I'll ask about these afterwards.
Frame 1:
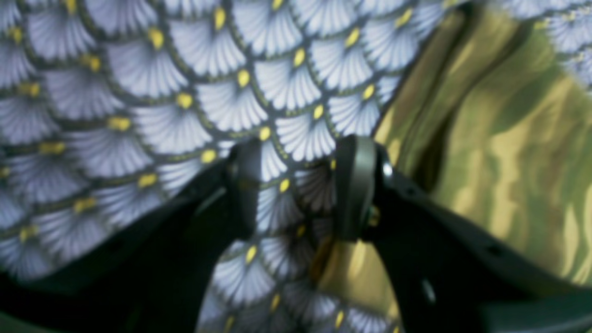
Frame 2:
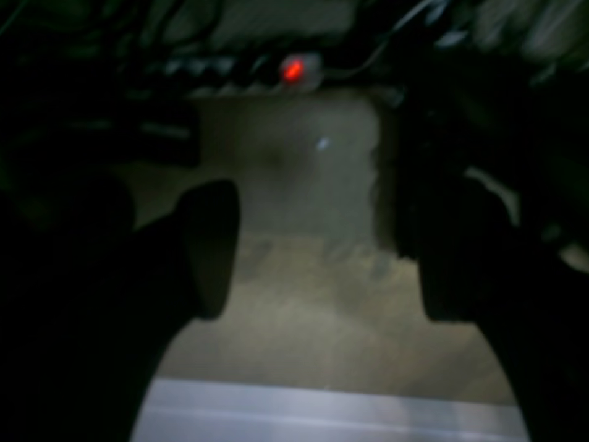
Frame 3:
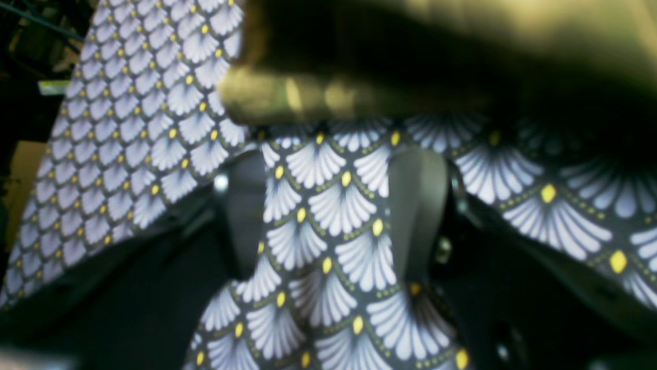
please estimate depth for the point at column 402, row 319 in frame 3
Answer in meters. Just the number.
0.12
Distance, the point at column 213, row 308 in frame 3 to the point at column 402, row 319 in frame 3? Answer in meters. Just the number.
0.10
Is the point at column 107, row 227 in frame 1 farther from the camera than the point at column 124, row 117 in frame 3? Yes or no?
no
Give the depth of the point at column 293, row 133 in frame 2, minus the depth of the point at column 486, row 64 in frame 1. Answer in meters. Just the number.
0.50
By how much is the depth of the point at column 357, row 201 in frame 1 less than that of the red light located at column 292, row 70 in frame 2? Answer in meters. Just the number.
0.39
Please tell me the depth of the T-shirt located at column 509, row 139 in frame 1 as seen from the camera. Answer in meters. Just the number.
0.15
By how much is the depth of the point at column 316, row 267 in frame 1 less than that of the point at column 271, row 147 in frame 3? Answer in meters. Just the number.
0.03
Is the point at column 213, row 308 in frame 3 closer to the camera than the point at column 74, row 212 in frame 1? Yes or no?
no
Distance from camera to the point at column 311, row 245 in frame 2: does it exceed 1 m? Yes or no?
no
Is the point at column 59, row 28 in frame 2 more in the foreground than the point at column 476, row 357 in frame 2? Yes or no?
yes
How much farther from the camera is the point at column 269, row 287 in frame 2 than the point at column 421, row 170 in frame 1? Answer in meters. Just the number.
0.72
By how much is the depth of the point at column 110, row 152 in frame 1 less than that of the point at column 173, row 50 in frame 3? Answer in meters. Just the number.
0.14
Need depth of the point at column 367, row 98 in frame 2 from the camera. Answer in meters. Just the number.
0.57
